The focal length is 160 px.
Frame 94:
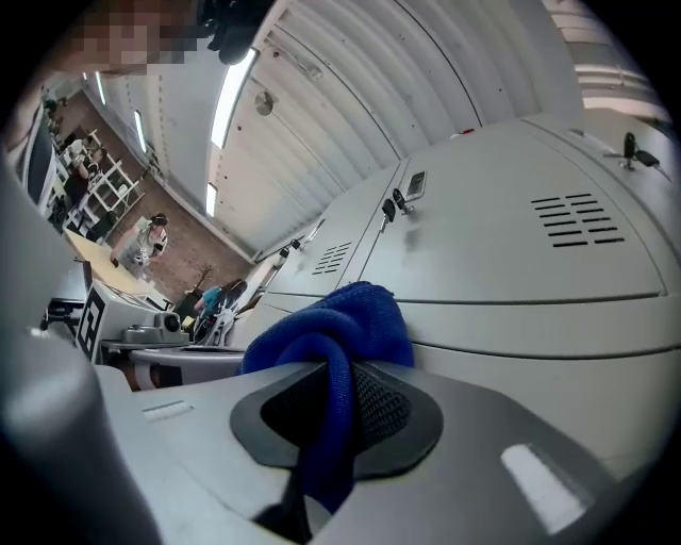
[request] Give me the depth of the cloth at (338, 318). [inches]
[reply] 4.0 in
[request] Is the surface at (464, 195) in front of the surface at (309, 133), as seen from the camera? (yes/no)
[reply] yes
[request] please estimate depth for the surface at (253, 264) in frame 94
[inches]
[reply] 165.7 in
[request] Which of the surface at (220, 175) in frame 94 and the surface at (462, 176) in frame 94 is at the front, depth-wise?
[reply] the surface at (462, 176) in frame 94
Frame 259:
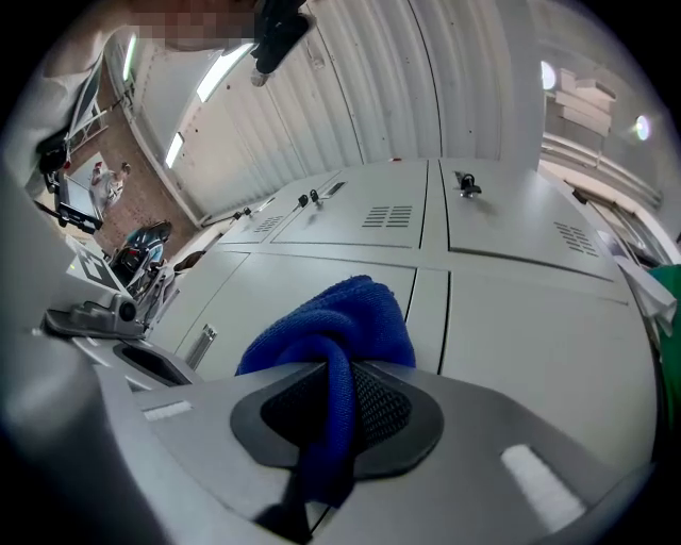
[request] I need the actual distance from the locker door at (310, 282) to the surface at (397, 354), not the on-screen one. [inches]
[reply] 4.8 in
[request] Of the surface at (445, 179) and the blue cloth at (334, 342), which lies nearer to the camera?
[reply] the blue cloth at (334, 342)
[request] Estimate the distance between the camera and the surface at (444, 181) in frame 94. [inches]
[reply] 7.5 in
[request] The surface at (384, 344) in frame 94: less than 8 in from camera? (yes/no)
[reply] yes
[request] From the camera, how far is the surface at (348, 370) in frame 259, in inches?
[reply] 3.7 in
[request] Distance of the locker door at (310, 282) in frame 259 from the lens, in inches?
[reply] 7.2 in
